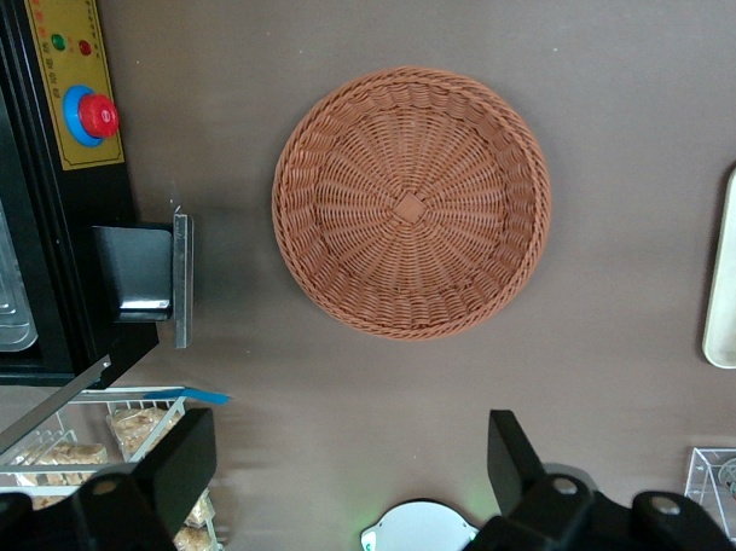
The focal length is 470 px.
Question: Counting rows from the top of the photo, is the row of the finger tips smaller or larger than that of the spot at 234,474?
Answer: smaller

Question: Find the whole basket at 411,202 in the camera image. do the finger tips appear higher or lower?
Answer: lower

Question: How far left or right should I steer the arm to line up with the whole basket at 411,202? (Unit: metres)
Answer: 0.038 right

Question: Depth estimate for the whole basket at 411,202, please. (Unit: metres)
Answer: 0.528

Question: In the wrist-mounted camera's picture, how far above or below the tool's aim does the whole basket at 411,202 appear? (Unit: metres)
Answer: 0.063 up

